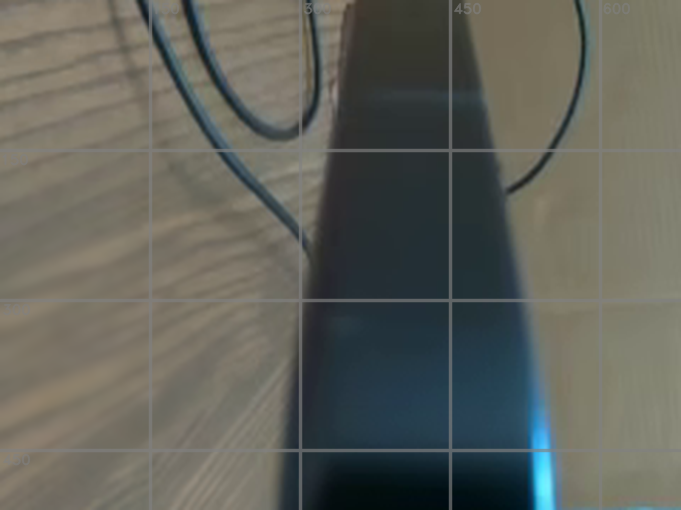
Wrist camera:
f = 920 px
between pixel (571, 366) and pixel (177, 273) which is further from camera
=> pixel (571, 366)
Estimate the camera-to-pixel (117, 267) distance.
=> ~30.0 centimeters
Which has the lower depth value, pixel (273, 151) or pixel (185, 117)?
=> pixel (185, 117)
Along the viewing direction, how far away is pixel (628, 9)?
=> ~83.9 centimeters
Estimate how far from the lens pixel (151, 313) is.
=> ~31.8 centimeters
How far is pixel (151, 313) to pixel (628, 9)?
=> ~66.4 centimeters
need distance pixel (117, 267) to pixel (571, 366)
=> ~70.0 centimeters
